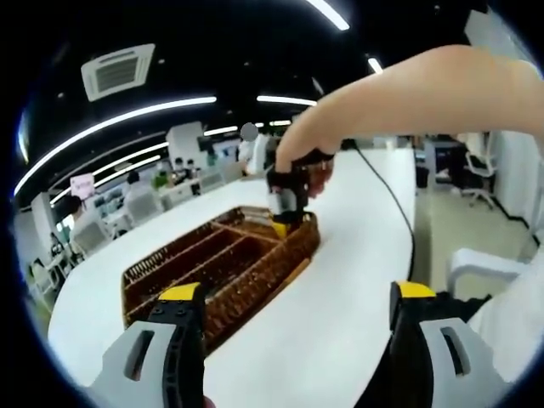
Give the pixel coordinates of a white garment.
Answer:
(514,314)

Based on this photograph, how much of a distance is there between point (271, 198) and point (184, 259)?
0.198 meters

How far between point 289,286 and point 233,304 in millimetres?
83

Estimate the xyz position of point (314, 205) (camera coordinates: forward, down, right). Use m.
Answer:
(0.491, -0.011, 0.068)

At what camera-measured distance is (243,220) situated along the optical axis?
461 millimetres

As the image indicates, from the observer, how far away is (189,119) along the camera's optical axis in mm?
3260

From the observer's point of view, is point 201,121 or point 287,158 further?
point 201,121

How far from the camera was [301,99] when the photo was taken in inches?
146.83

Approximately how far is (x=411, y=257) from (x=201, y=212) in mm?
718

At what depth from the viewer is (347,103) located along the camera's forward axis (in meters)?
0.168

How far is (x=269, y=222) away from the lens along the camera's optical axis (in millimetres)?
399

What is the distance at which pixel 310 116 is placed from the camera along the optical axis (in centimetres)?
19.6

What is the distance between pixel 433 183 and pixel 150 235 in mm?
2952

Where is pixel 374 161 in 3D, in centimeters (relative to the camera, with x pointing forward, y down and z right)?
(94.6, -28.2, 49.2)

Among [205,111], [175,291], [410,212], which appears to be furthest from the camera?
[205,111]

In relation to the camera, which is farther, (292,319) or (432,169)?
(432,169)

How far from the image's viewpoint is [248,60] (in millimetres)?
2166

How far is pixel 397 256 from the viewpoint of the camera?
0.747ft
